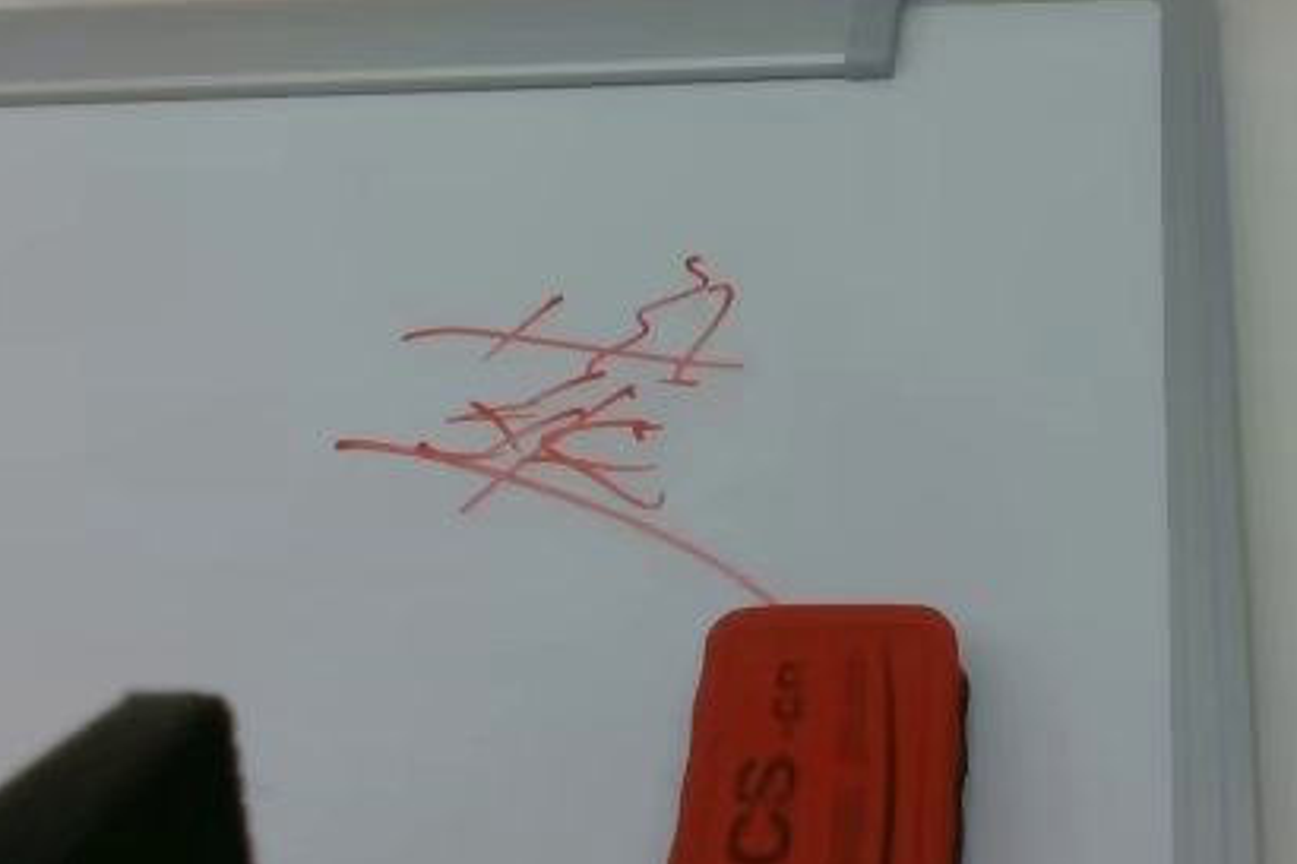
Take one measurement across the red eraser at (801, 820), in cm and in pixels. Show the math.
Physical size ≈ 5.7 cm
Endpoints: (677, 815), (958, 827)
Size in pixels = √((958 - 677)² + (827 - 815)²) = 281 px
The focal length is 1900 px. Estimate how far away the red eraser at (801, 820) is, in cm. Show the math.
Distance from the camera = focal length × physical size / size in pixels = 1900 × 5.7 / 281 = 38.5 cm
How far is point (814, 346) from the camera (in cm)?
50.6
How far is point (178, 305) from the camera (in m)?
0.553
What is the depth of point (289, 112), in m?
0.611
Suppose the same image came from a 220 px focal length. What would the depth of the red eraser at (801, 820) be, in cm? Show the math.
Distance from the camera = focal length × physical size / size in pixels = 220 × 5.7 / 281 = 4.5 cm
